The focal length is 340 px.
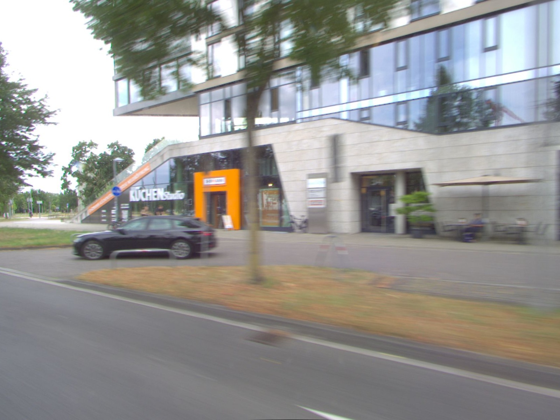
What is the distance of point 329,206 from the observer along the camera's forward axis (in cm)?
2013

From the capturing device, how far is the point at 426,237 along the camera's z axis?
17393 millimetres

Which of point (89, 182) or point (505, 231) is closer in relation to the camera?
point (505, 231)

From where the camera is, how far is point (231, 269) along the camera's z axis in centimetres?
901

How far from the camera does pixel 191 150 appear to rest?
26.6 meters

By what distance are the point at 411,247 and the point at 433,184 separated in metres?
3.11

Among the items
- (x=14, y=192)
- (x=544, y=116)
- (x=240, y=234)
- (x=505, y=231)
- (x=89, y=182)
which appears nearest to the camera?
(x=544, y=116)

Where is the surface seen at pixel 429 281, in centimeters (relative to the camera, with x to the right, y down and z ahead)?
(345, 159, 778)

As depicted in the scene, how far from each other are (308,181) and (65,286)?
14.5 m

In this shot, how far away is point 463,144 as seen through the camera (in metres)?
16.2

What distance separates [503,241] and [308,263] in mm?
9694

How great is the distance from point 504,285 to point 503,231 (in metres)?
9.40

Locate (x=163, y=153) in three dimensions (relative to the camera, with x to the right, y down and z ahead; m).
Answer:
(-9.48, -4.41, 28.60)

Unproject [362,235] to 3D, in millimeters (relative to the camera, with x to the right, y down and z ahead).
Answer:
(4589, 1361, 18984)

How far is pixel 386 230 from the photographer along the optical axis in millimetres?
22575

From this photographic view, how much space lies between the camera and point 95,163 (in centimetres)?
7615

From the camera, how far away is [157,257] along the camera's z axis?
40.1 ft

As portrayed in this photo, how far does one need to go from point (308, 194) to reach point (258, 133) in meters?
13.6

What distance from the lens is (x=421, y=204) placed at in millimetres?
18753

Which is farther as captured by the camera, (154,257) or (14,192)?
(14,192)

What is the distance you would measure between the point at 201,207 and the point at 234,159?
11859 millimetres

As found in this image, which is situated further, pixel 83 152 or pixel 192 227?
pixel 83 152

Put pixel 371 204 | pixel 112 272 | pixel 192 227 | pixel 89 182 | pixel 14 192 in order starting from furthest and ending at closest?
pixel 89 182, pixel 14 192, pixel 371 204, pixel 192 227, pixel 112 272
